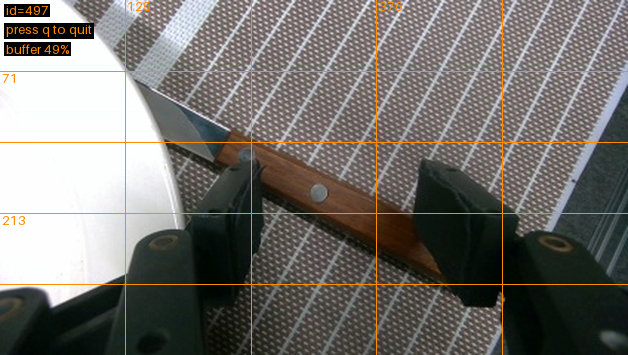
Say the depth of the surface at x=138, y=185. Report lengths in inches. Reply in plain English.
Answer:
Approximately 3.2 inches.
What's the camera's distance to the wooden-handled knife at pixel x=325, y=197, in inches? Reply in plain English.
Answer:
Somewhere near 4.3 inches.
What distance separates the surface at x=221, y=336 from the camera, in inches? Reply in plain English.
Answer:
It's roughly 4.4 inches from the lens.
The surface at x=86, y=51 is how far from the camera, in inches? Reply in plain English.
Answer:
3.3 inches.
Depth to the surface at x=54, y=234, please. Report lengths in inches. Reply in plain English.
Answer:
That's 3.9 inches.
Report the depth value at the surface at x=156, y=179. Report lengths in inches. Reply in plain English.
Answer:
I'd estimate 3.2 inches.
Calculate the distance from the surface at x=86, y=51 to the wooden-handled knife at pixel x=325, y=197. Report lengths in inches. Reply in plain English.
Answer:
Roughly 3.1 inches in a straight line.
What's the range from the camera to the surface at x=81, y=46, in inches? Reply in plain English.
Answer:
About 3.3 inches.
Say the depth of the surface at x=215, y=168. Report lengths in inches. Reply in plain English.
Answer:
Roughly 4.6 inches.
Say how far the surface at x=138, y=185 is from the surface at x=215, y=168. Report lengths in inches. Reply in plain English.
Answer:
Estimated: 1.5 inches.
